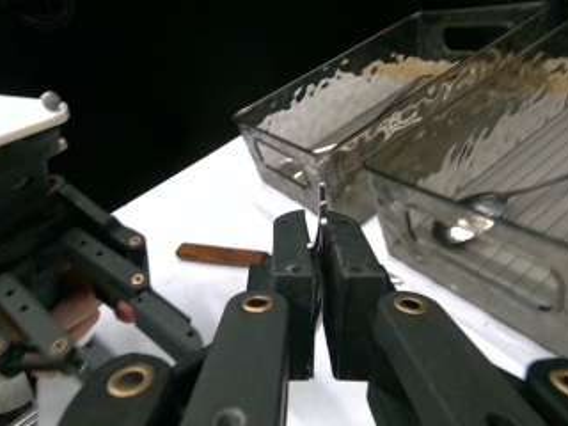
1. What's the camera depth reading for the point at (196,197)?
44.6 cm
2. What's the camera depth reading for the point at (489,391)?
4.7 cm
3. What's the camera depth reading for the point at (416,116)?
29.6 cm
4. What's the camera depth reading for the point at (567,224)?
24.4 cm
5. What's the camera depth reading for the point at (462,25)?
40.9 cm
6. What's the camera depth reading for the point at (205,270)?
33.6 cm
